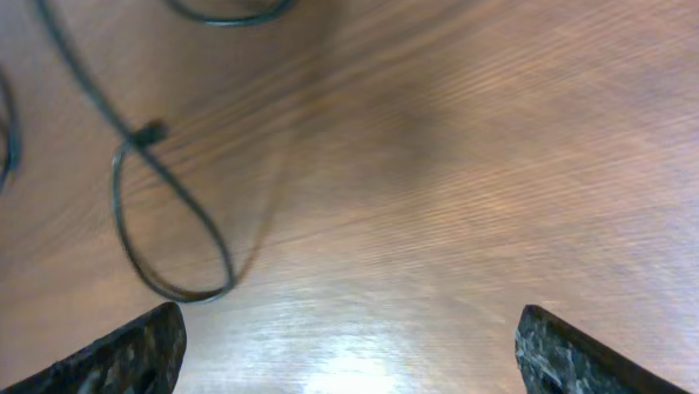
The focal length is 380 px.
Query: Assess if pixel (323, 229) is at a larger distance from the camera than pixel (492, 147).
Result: Yes
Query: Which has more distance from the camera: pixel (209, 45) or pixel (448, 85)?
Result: Pixel (209, 45)
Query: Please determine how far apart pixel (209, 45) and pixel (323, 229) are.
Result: Approximately 14.9 centimeters
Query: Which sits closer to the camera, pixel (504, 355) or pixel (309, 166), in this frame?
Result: Pixel (504, 355)
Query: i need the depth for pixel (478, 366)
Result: Approximately 20.4 centimeters
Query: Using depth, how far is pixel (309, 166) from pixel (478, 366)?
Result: Approximately 14.7 centimeters
